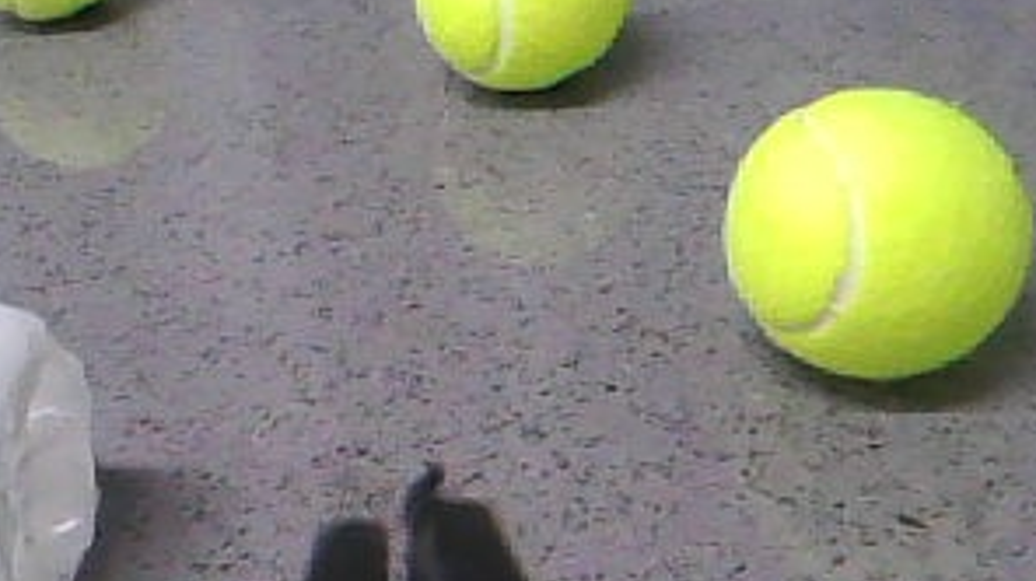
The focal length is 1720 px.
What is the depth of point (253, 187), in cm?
51.8
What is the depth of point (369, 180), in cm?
51.3
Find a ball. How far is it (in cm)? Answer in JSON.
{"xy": [873, 218], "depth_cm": 36.7}
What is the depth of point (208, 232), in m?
0.499
